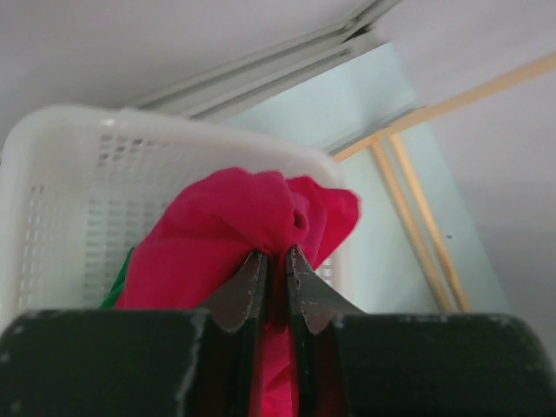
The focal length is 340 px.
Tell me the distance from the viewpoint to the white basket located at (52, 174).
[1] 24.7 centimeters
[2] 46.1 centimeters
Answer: 1
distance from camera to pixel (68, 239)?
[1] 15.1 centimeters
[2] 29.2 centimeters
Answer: 2
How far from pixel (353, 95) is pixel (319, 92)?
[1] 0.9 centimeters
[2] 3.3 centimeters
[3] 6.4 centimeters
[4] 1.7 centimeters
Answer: 3
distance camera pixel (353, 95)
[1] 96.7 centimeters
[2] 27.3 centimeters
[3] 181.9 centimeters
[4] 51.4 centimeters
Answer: 4
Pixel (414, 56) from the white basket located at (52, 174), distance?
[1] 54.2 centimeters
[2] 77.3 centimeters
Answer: 1
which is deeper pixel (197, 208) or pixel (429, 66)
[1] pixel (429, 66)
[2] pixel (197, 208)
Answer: 1
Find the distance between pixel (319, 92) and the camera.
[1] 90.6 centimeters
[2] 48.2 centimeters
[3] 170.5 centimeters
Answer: 2
